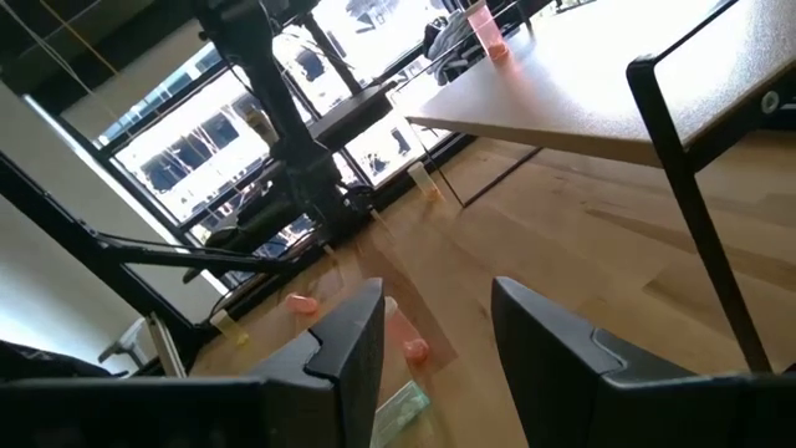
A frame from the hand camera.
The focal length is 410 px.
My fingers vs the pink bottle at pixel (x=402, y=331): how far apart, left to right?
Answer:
16mm to the left.
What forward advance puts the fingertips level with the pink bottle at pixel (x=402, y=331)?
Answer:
Approximately 252mm.
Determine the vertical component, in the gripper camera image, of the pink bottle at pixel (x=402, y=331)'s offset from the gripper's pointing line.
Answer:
190mm down.
